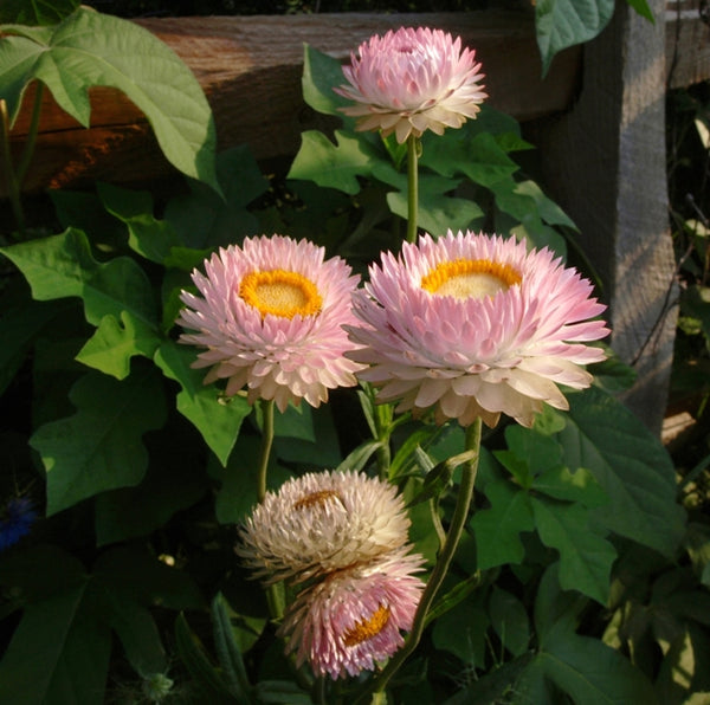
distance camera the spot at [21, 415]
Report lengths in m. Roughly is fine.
Along the camera's viewing axis, the spot at [21, 415] is 0.67 meters out.
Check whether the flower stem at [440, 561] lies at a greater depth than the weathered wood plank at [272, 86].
no
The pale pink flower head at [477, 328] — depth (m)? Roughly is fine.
Relative to the camera, the pale pink flower head at [477, 328] sits at a depth of 0.33 meters.
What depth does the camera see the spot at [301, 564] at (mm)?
The camera is separated from the spot at [301, 564] by 381 millimeters.
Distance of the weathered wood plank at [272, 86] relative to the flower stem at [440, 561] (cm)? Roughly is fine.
distance from the flower stem at [440, 561] to the weathered wood plank at [272, 86] is roughly 30 centimeters
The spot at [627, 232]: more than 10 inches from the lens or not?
yes
